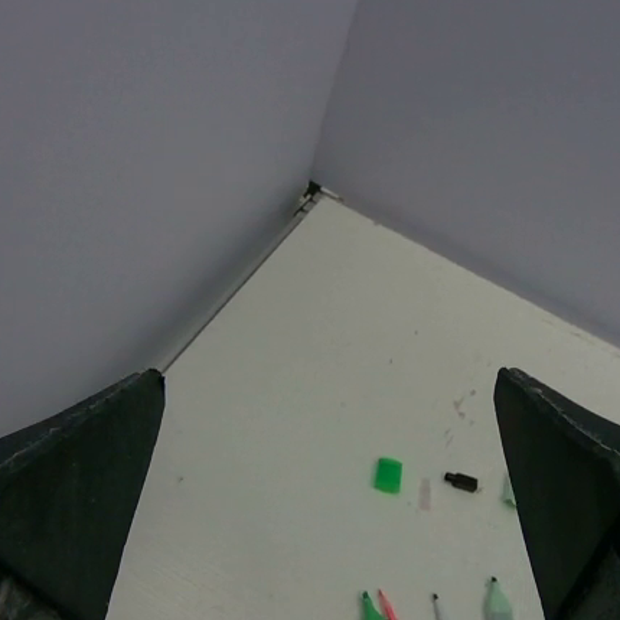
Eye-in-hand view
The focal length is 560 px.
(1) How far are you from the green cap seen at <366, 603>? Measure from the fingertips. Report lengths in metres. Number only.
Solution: 0.423
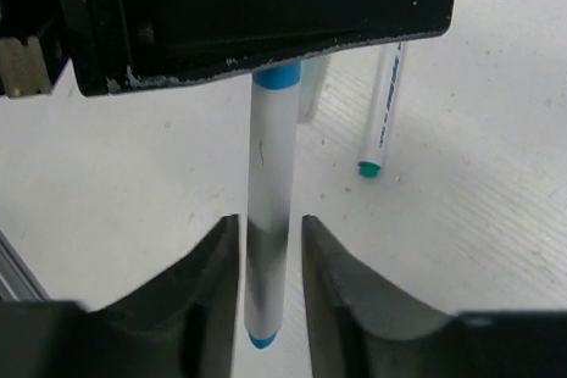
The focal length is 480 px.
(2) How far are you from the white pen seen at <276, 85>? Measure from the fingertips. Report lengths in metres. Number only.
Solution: 0.047
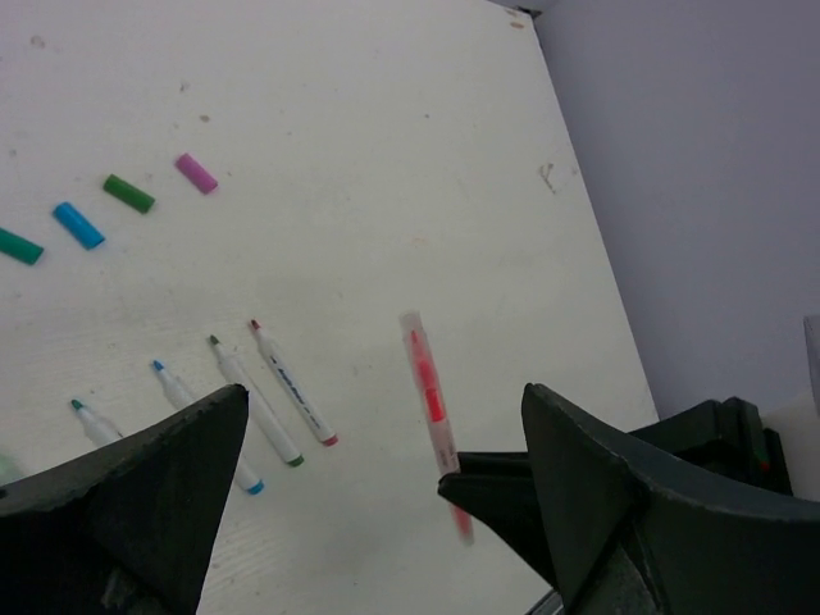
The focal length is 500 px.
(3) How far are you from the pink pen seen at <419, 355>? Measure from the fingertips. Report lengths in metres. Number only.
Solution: 0.316
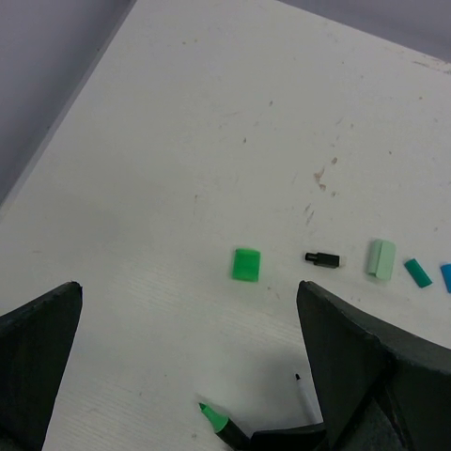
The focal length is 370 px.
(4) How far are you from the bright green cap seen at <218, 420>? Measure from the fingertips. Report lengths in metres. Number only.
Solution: 0.239
